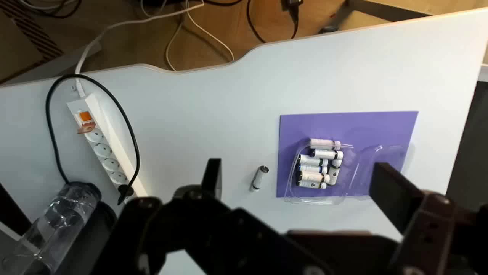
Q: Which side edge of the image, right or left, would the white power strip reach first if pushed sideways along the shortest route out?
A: left
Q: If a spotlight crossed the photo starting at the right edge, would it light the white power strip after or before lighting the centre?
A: after
